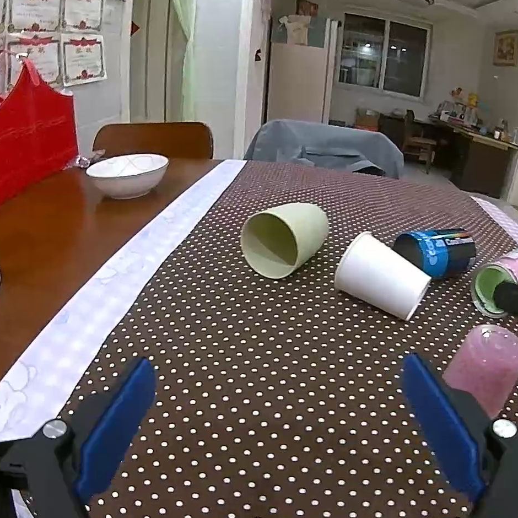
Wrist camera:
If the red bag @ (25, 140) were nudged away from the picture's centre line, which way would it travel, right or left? Left.
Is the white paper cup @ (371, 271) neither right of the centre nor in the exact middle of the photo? No.
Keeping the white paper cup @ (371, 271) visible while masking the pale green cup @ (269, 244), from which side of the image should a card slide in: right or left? Left.
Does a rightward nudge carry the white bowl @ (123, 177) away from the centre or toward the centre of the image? Toward the centre.
